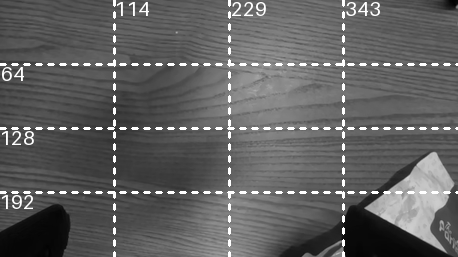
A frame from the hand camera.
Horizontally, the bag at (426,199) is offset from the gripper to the right.
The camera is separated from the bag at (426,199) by 26.9 cm.
